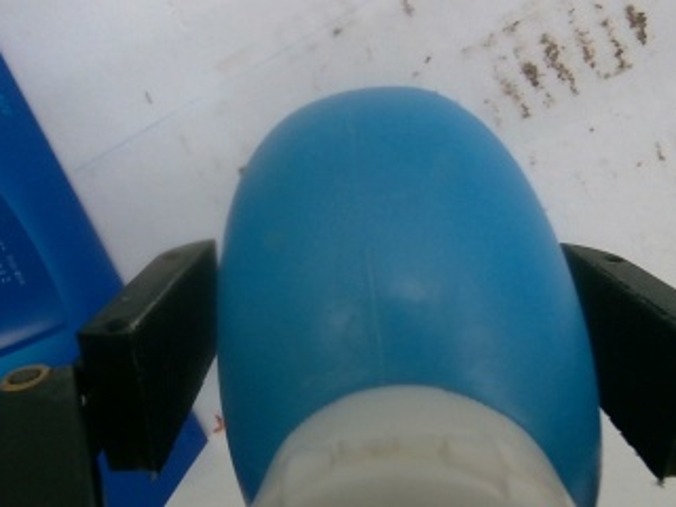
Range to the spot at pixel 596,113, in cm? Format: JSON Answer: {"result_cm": 19.6}
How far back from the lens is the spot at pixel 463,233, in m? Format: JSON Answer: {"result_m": 0.071}
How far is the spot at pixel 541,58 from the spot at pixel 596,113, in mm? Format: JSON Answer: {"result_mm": 34}
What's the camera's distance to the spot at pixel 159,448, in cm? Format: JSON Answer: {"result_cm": 7.8}
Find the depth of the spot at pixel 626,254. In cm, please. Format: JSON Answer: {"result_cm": 20.7}
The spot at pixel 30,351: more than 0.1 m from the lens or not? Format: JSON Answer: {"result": true}
